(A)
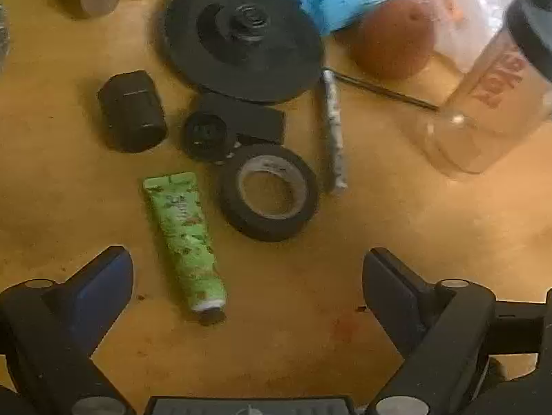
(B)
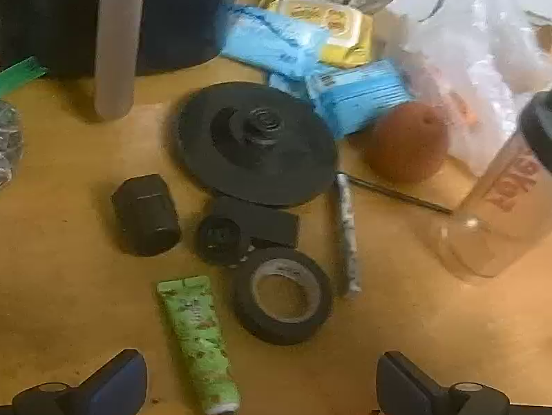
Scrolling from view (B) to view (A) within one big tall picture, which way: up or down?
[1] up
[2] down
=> [2]
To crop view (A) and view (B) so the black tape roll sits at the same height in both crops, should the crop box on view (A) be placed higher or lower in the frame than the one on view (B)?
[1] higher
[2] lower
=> [1]
